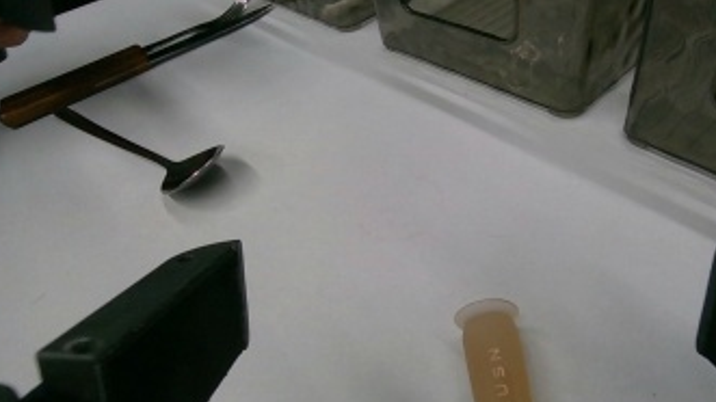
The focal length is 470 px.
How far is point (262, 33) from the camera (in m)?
0.357
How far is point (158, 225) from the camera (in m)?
0.226
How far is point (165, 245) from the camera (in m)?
0.216
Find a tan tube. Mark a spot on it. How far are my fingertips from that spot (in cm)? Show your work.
Where the fingertips would meet: pixel (460, 248), depth ≈ 11.2 cm
Tan tube: pixel (485, 316), depth ≈ 15.2 cm
Ahead = object depth - fingertip depth = 15.2 - 11.2 = 4.0 cm
Right of the fingertips ≈ 1.1 cm
Down from the fingertips ≈ 2.5 cm
Distance = sqrt(ahead^2 + right^2 + down^2) = sqrt(4.0^2 + 1.1^2 + 2.5^2) = 4.8 cm
